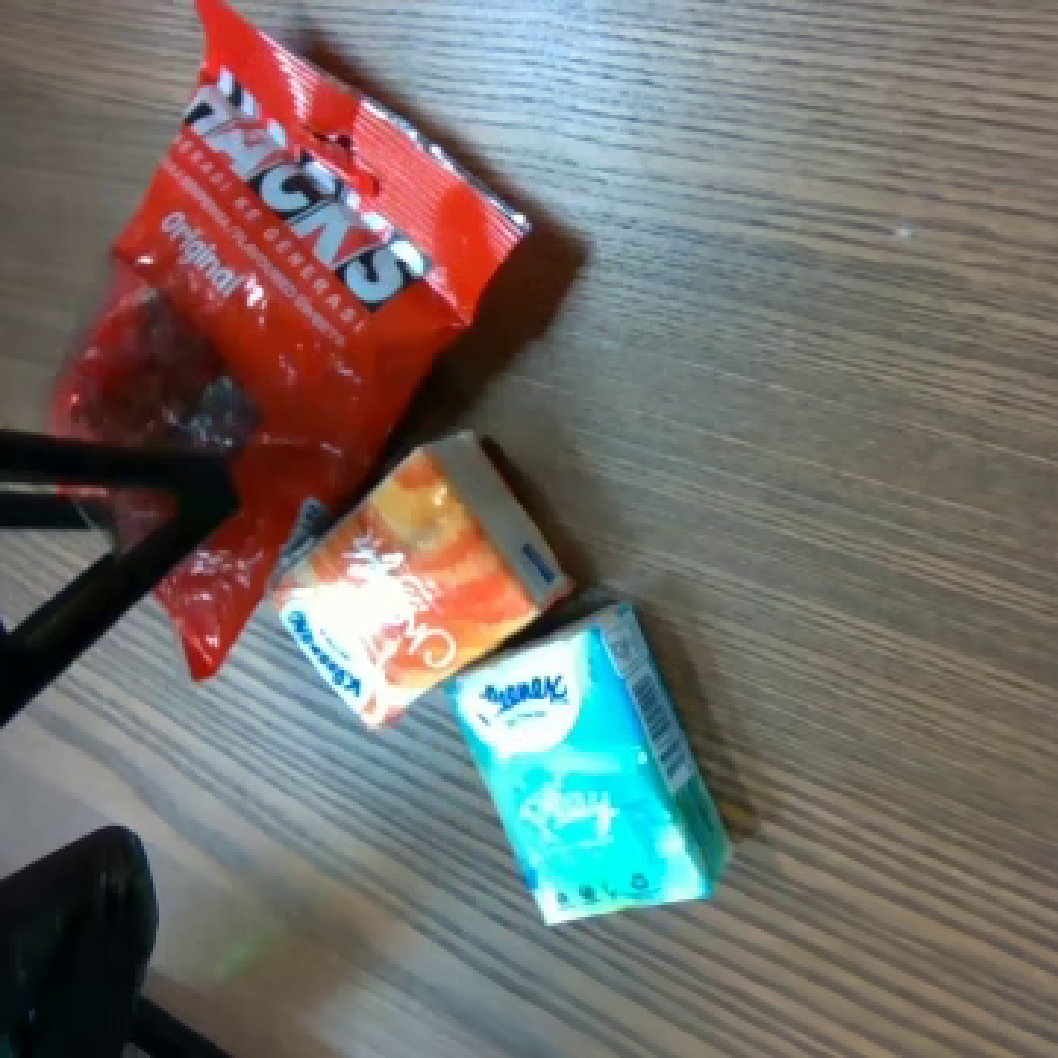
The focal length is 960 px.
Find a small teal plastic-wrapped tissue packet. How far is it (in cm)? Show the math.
Pixel: (565, 706)
Edge pixels: (535, 641), (645, 904)
Apparent span = √((645 − 535)² + (904 − 641)²) = 285 px
Actual span ≈ 7.3 cm
Depth = focal length × actual span / apparent span = 960 × 7.3 / 285 = 24.6 cm
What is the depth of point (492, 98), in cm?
23.8
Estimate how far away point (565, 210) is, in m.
0.24
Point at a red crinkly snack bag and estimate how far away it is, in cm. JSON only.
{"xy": [310, 251], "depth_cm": 24.2}
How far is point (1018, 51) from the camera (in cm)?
18.7
